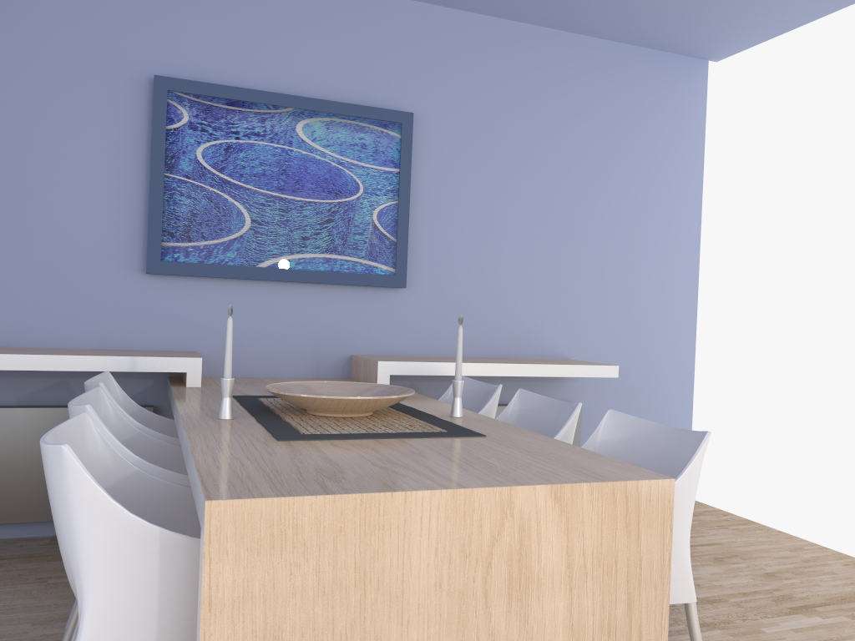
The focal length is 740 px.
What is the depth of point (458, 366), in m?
2.490
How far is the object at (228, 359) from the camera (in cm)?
224.3
